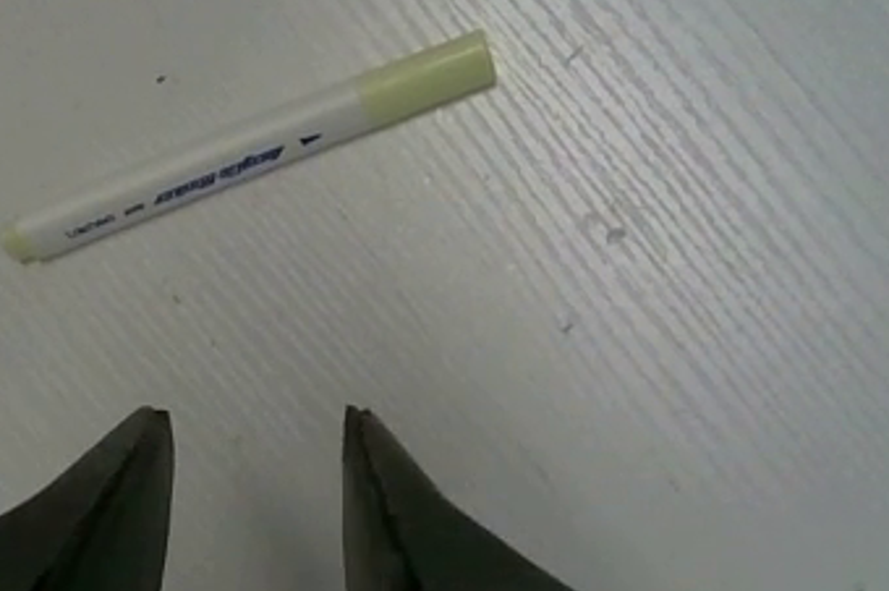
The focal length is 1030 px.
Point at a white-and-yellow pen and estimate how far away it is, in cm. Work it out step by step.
Position in the image: (249, 150)
Opposite edges: (7, 244), (492, 55)
Size in pixels = √((492 − 7)² + (244 − 55)²) = 521 px
True size ≈ 12.2 cm
Depth = focal length × true size / size in pixels = 1030 × 12.2 / 521 = 24.1 cm
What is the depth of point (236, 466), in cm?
24.4
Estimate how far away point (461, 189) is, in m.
0.233
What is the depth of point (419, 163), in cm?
23.5
